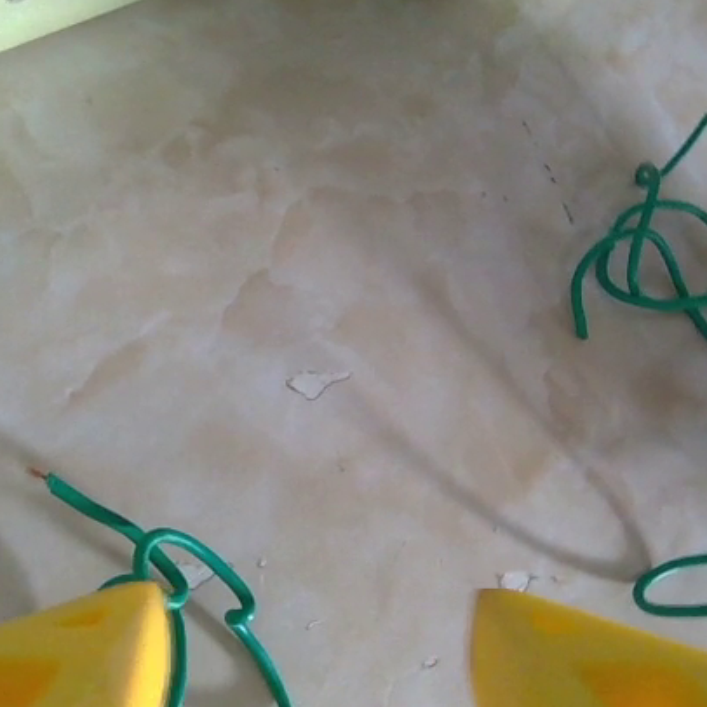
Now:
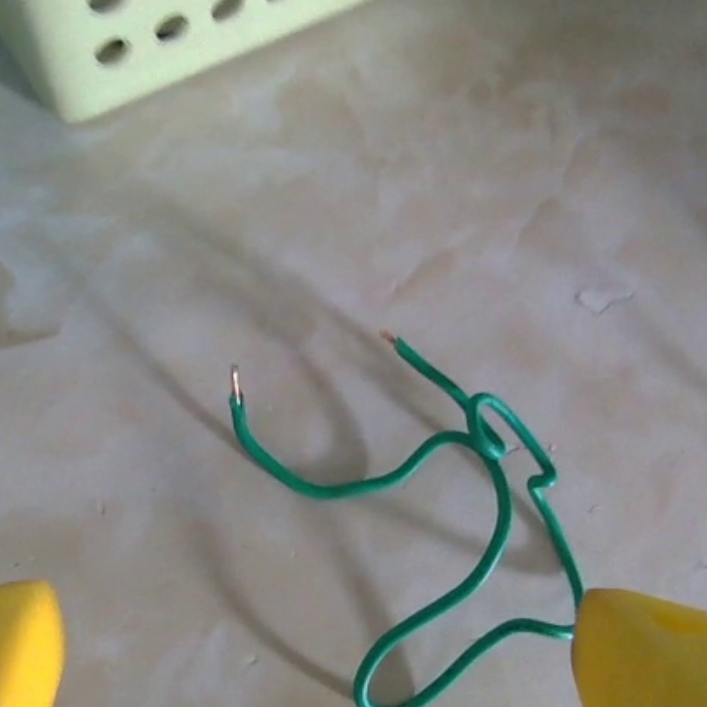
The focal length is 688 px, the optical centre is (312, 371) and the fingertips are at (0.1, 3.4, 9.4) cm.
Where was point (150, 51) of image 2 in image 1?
out of view
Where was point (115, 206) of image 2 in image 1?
out of view
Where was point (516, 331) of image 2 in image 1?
[220, 431]
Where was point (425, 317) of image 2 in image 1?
[109, 427]
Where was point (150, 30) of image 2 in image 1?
out of view
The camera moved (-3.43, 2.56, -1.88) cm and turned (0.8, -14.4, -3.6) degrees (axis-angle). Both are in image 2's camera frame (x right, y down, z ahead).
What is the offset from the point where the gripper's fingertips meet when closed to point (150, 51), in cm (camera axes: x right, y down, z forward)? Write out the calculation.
In image 1: out of view, so can't triangulate
Depth by eye ≈ 15.5 cm
Right of the camera = (x − centre x) × depth / focal length = (150 − 312) × 15.5 / 688 = -3.6 cm
Down from the camera = (y − centre y) × depth / focal length = (51 − 371) × 15.5 / 688 = -7.2 cm
From the fingertips = (right, down, depth) − fingertips = (-3.6, -7.2, 15.5) − (0.1, 3.4, 9.4) = (-3.7, -10.6, 6.1) cm
Between the fingers? no
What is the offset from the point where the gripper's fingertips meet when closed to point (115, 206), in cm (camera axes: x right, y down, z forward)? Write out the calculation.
In image 1: out of view, so can't triangulate
Depth by eye ≈ 16.3 cm
Right of the camera = (x − centre x) × depth / focal length = (115 − 312) × 16.3 / 688 = -4.7 cm
Down from the camera = (y − centre y) × depth / focal length = (206 − 371) × 16.3 / 688 = -3.9 cm
From the fingertips = (right, down, depth) − fingertips = (-4.7, -3.9, 16.3) − (0.1, 3.4, 9.4) = (-4.8, -7.3, 6.9) cm
Between the fingers? no
